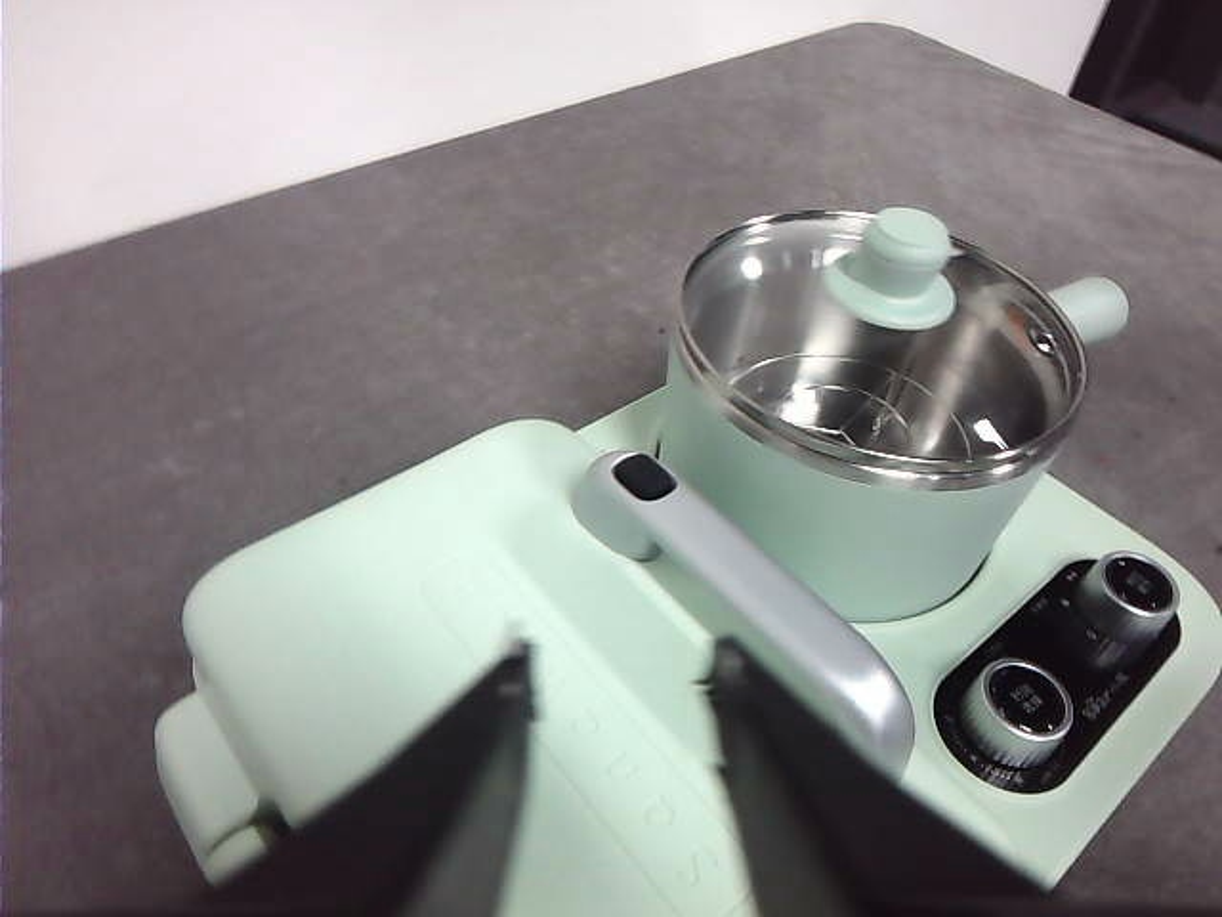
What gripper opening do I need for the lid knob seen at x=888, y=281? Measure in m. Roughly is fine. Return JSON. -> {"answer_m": 0.04}
